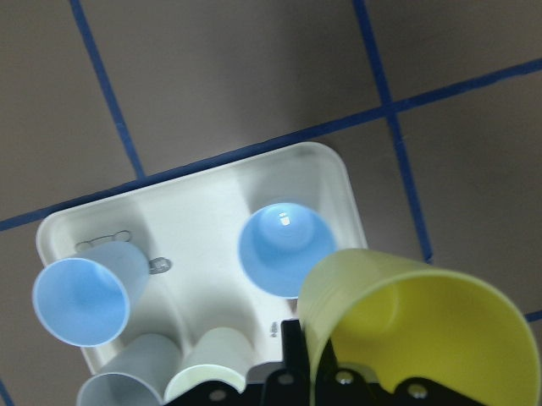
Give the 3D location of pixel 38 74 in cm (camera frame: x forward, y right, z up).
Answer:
(34.9, -20.9, 11.6)

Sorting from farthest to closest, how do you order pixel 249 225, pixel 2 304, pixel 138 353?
pixel 2 304 > pixel 138 353 > pixel 249 225

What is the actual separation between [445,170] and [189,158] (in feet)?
0.771

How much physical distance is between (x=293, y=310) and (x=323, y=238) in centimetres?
8.9

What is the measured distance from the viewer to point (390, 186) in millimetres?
362

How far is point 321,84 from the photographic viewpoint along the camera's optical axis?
1.138ft

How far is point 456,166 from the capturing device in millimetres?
359

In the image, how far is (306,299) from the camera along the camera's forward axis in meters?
0.173

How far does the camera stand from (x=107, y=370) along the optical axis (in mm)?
329

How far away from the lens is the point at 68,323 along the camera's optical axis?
329mm

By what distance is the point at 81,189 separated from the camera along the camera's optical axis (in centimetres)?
36.9

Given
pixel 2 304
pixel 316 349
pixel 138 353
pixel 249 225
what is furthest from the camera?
pixel 2 304

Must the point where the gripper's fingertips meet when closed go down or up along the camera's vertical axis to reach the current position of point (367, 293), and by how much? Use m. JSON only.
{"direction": "up", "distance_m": 0.028}

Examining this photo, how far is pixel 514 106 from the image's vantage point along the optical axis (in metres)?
0.348

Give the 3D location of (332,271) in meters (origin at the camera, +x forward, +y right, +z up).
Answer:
(0.175, 0.026, -0.030)

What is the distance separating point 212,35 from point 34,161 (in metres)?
0.203

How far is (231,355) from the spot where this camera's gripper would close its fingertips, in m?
0.196

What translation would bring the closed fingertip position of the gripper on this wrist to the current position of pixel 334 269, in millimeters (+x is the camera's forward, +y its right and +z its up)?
(15, 15, 28)

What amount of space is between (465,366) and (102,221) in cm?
32.4

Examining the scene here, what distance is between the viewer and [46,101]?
0.354 meters

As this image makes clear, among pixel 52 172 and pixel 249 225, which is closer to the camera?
pixel 249 225

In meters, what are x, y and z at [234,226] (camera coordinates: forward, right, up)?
(0.371, -0.037, -0.020)

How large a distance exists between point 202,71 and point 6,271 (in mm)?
275

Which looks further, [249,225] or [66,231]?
[66,231]

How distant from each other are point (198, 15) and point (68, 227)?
0.753 feet

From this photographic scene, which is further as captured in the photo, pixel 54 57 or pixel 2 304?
pixel 2 304

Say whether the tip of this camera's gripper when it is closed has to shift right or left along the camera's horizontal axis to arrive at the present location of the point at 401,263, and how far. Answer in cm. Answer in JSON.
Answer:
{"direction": "right", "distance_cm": 4.0}
